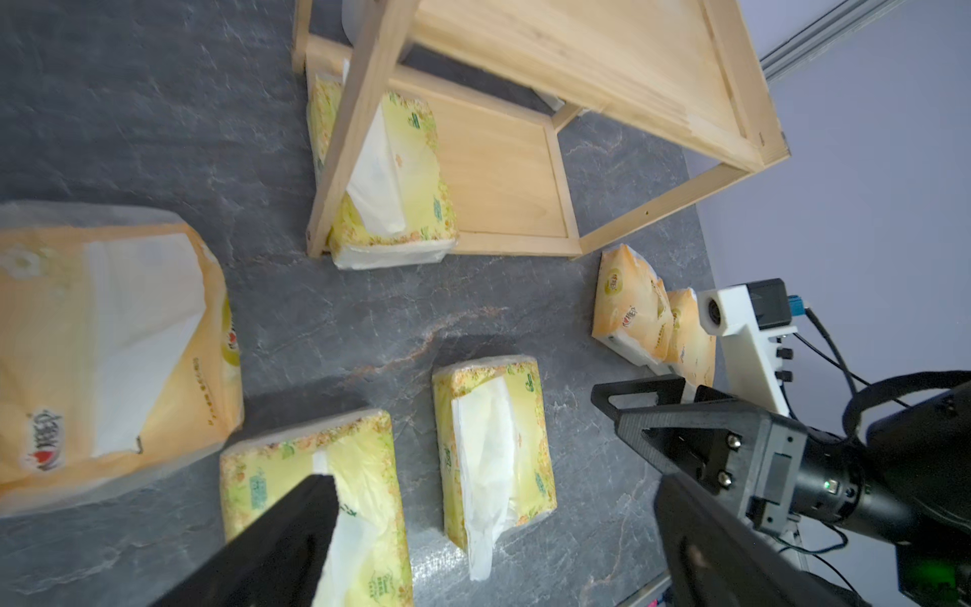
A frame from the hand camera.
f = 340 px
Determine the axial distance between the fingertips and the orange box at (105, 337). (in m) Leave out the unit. 0.090
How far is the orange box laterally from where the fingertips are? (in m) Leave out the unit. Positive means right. -0.203
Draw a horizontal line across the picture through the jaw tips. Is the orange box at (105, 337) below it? no
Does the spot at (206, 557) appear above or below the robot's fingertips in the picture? below
